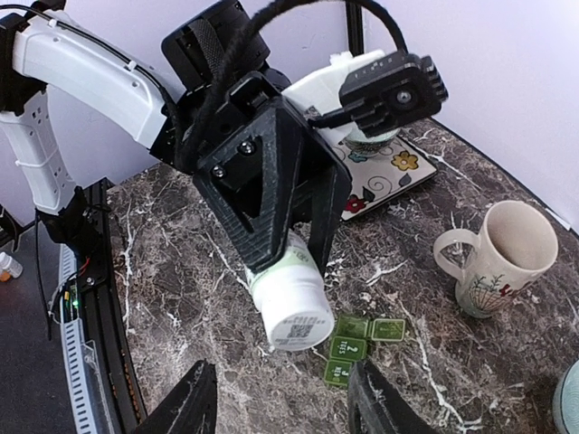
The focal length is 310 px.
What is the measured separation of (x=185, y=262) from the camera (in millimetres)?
470

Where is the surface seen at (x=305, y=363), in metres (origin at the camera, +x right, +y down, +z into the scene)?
(0.029, 0.176, 0.346)

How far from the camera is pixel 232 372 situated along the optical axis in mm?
350

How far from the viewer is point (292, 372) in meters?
0.341

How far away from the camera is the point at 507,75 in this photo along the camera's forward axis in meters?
0.405

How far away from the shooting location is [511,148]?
18.43 inches

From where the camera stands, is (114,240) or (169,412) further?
(114,240)

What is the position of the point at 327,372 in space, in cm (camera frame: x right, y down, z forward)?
(5.2, 17.1, 31.1)

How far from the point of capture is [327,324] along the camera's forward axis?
0.353 feet

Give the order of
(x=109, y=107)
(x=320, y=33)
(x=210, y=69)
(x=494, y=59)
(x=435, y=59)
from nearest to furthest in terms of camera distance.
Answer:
(x=210, y=69)
(x=109, y=107)
(x=494, y=59)
(x=435, y=59)
(x=320, y=33)

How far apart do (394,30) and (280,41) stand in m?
0.610

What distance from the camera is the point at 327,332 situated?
11.0 cm

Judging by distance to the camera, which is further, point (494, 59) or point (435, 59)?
point (435, 59)

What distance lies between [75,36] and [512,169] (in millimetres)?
703

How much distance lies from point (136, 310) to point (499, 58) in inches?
29.06

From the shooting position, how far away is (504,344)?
0.304 m

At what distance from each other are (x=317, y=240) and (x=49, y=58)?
28.1 cm

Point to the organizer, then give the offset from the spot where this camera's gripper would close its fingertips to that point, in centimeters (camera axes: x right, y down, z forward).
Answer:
(364, 344), offset (9.5, 9.2, 23.3)
